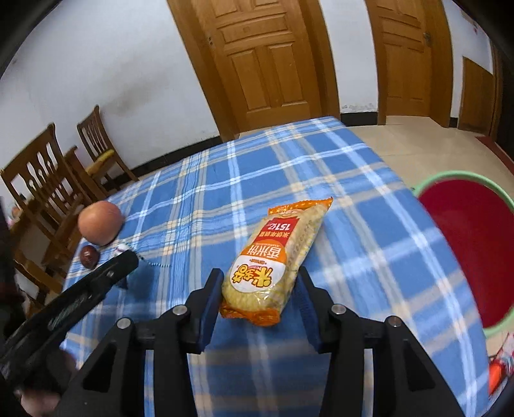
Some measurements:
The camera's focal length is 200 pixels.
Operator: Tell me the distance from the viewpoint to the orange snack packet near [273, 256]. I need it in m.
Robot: 0.111 metres
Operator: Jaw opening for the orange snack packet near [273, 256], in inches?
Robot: 1.4 inches
